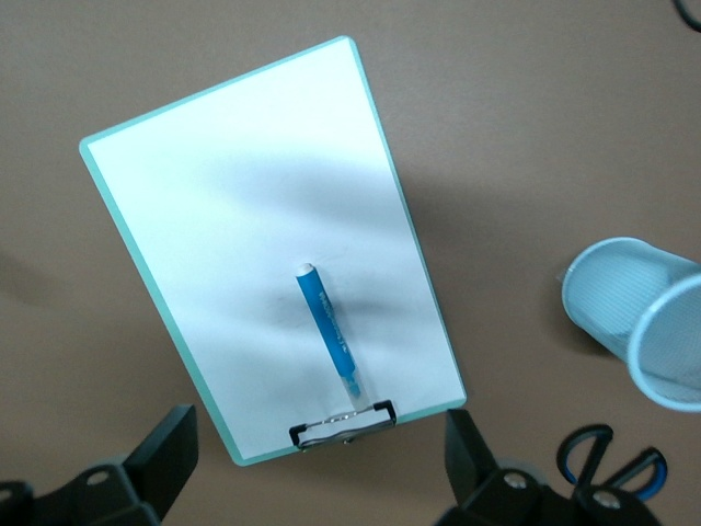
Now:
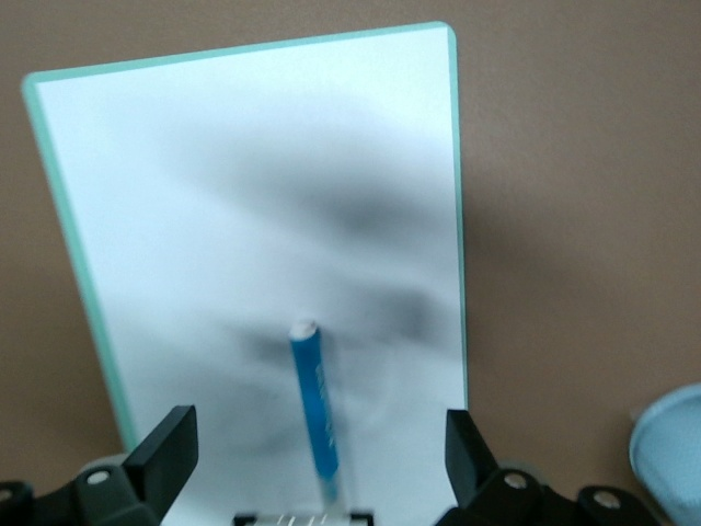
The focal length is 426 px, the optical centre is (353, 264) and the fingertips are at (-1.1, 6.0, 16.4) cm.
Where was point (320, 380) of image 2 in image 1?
[325, 303]
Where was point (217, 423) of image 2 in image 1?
[264, 369]
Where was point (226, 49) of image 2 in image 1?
[206, 90]
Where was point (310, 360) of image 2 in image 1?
[313, 290]
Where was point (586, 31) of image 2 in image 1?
[440, 17]
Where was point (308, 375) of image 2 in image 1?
[315, 301]
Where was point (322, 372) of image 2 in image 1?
[325, 296]
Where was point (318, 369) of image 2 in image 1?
[321, 295]
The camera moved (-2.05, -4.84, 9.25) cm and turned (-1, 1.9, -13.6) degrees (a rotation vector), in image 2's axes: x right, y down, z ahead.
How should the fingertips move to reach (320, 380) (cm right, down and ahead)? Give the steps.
In image 1: (325, 303)
Lens distortion: small
Without the rotation = (325, 303) rotated by (1, -1.9, 13.6) degrees = (303, 286)
Shift in y = 286 - 380 = -94 px
Pixels from centre = 286 - 264 = 22 px
Depth = (focal length × move down - pixels from centre × move ahead) / shift = (426 × (-4.84) - 22 × 9.25) / (-94) = (-2061.84 - 203.5) / (-94) = -2265.34 / (-94) = 24.1 cm
Right of the camera = (x - centre x) × depth / focal length = (320 - 353) × 24.1 / 426 = -1.9 cm
Down from the camera = (y - centre y) × depth / focal length = (380 - 264) × 24.1 / 426 = 6.6 cm
From the fingertips = (right, down, depth) - fingertips = (-1.9, 6.6, 24.1) - (-1.1, 6.0, 16.4) = (-0.8, 0.6, 7.7) cm
If I closed now, would that point be between the fingertips? no
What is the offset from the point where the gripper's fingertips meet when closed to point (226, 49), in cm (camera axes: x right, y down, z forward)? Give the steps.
In image 1: (206, 90)
Lens distortion: small
Without the rotation = (206, 90) rotated by (1, -1.9, 13.6) degrees = (236, 47)
Shift in x = 236 - 226 = 10 px
Pixels from centre = 236 - 353 = -117 px
Depth = (focal length × move right - pixels from centre × move ahead) / shift = (426 × (-2.05) - (-117) × 9.25) / 10 = (-873.3 - (-1082.25)) / 10 = 208.95 / 10 = 20.9 cm
Right of the camera ≈ -6.3 cm
Down from the camera ≈ -10.7 cm
From the fingertips = (right, down, depth) - fingertips = (-6.3, -10.7, 20.9) - (-1.1, 6.0, 16.4) = (-5.2, -16.7, 4.5) cm
If I closed now, would that point be between the fingertips? no
